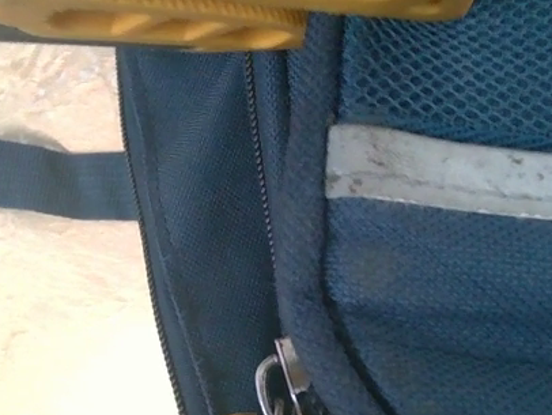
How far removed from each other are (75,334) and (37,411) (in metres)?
0.03

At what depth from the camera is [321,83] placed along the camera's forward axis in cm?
8.0

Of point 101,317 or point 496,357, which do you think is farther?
point 101,317

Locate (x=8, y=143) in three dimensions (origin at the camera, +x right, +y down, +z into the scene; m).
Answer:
(-0.100, -0.024, 0.202)

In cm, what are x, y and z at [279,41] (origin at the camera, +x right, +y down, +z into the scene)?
(0.0, -2.2, 7.4)

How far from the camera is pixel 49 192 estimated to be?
0.19m

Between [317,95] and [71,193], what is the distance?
0.453 feet

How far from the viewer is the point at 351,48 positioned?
82 millimetres

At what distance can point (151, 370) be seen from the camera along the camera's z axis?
0.17 meters

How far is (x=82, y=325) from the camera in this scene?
18.4cm

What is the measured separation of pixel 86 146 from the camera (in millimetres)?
194

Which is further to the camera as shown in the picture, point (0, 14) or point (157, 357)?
point (157, 357)

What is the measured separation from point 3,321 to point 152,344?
0.06 meters

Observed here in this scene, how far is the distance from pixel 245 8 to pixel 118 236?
0.14 m

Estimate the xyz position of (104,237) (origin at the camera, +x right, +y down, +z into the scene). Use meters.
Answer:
(-0.060, 0.011, 0.186)

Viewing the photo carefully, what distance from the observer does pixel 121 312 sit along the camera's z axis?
18.1 cm

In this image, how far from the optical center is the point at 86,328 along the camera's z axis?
0.18m

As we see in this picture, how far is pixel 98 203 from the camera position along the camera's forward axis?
0.19 m

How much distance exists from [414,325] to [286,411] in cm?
2.5
